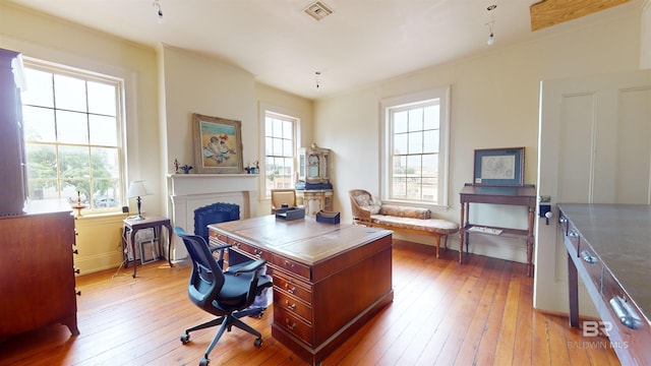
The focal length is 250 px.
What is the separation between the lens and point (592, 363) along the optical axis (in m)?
1.61

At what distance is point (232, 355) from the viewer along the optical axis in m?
1.71

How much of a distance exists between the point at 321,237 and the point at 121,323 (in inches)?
70.5

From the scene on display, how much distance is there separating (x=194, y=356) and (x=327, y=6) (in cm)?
318

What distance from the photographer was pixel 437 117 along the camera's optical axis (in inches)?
162

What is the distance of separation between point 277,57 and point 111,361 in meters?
3.67

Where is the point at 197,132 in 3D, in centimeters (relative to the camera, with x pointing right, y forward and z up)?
(-183, 360, 72)

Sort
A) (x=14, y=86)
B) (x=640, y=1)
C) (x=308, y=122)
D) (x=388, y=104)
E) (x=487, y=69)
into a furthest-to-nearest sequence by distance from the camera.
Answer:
(x=308, y=122)
(x=388, y=104)
(x=487, y=69)
(x=640, y=1)
(x=14, y=86)

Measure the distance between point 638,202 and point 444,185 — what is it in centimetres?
214

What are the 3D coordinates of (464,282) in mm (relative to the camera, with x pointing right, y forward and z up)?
(1559, 2824, -1113)

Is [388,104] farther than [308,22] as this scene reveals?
Yes

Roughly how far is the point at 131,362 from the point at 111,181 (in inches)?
100

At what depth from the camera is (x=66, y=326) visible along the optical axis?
79.4 inches

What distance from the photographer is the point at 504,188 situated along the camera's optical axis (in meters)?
3.32

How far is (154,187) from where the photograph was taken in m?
3.53

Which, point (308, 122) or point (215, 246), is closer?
point (215, 246)

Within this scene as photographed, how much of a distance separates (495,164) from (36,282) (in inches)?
192

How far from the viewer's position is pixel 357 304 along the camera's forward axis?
194 centimetres

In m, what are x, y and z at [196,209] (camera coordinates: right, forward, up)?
(-1.85, 3.61, -0.39)

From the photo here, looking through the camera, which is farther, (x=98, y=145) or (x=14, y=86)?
(x=98, y=145)

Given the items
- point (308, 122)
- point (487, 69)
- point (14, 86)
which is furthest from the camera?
point (308, 122)

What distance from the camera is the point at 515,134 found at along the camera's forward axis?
3.39m

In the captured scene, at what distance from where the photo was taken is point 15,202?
1724 mm
